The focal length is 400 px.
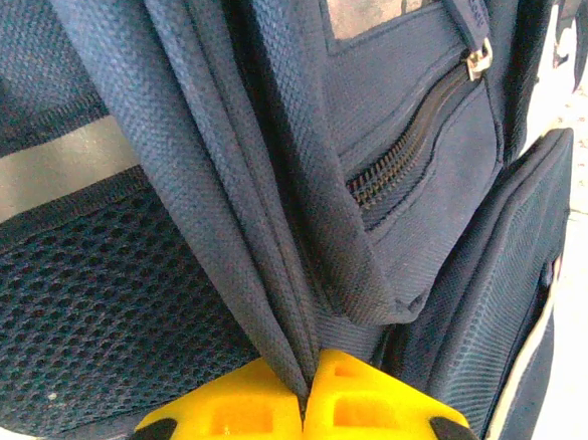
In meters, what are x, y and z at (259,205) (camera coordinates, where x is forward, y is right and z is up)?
(0.071, -0.006, 0.003)

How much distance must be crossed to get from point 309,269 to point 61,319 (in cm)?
5.8

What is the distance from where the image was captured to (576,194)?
699 millimetres

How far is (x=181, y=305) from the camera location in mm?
98

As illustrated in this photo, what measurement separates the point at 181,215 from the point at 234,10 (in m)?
0.037

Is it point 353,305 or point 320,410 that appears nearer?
point 320,410

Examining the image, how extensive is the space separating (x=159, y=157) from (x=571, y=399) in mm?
780

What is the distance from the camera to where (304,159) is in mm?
78

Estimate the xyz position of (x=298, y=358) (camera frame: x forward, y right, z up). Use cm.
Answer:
(8.1, 0.1, -2.9)

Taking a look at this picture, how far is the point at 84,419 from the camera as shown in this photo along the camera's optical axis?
0.097 meters

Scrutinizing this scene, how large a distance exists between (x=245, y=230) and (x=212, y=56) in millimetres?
30

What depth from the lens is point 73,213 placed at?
86mm

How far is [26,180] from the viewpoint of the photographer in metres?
0.082

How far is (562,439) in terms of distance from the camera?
1.957 feet

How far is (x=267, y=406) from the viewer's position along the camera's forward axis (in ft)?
0.223

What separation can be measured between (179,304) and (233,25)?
6.4 centimetres

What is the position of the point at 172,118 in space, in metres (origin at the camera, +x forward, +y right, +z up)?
(0.061, -0.019, 0.016)

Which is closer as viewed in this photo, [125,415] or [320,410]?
[320,410]

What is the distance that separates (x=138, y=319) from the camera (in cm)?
9.6
